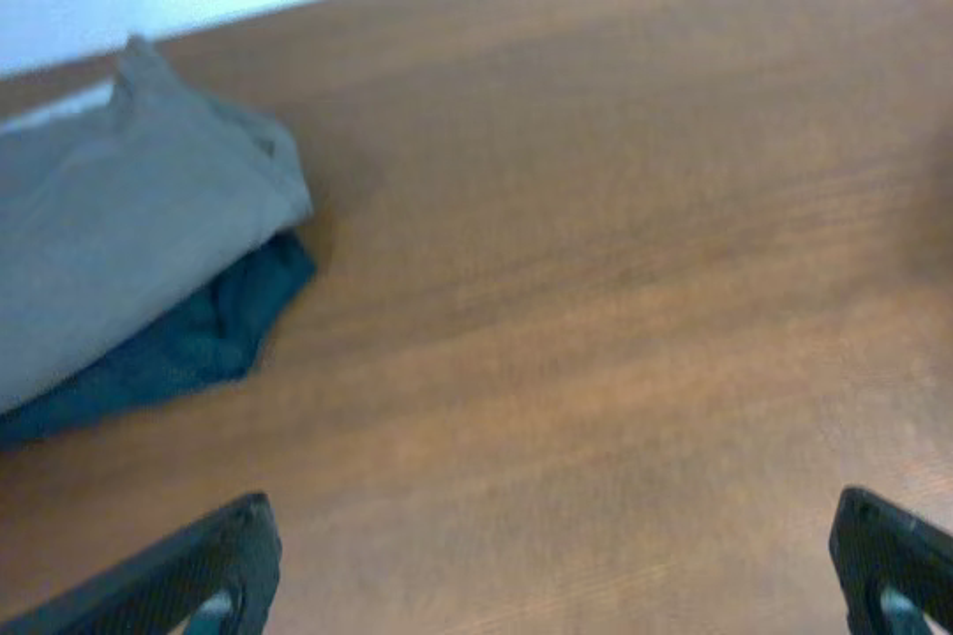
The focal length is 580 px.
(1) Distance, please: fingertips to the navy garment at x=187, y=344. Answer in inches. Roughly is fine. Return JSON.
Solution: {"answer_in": 13}
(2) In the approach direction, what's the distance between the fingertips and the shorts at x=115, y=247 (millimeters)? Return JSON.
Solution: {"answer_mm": 241}
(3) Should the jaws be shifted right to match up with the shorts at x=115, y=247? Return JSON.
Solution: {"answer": false}
